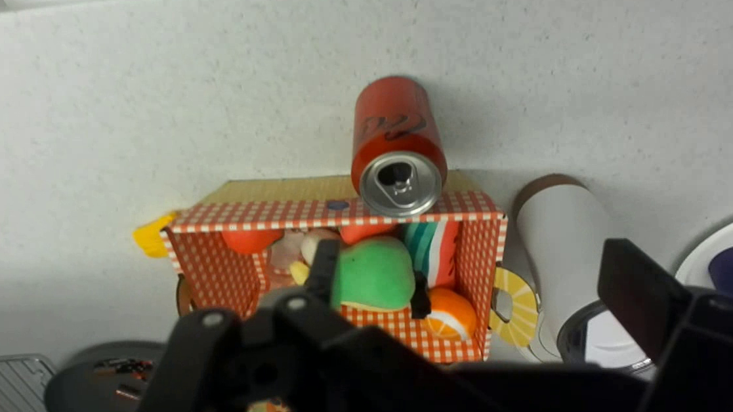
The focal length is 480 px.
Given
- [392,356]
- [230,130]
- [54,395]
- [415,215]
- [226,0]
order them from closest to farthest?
[392,356], [415,215], [226,0], [230,130], [54,395]

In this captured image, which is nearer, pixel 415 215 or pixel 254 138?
pixel 415 215

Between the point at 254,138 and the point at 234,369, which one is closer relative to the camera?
the point at 234,369

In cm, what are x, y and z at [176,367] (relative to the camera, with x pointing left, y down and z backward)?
(3.7, 3.1, -9.5)

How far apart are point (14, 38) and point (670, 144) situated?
0.552 meters

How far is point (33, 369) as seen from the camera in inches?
24.64

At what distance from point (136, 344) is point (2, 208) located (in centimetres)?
21.9

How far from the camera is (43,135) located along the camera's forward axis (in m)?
0.430

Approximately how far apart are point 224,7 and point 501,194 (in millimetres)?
291

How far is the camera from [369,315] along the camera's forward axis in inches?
19.32

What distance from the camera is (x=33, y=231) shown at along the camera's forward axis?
19.52 inches

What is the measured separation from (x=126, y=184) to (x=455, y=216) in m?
0.312

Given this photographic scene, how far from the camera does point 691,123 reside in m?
0.411

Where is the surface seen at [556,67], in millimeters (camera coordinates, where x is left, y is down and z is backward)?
(-154, -112, -385)

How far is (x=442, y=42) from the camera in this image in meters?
0.374

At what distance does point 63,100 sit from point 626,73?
1.534 ft

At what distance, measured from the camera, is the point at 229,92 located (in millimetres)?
402

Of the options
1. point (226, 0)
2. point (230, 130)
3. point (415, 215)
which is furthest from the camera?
point (230, 130)

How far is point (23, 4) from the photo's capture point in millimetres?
499

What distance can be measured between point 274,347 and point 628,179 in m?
0.429

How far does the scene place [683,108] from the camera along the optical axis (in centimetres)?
40.3

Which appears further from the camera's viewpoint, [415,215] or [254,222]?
[254,222]

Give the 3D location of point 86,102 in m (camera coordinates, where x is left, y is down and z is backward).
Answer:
(0.237, -0.088, -0.410)
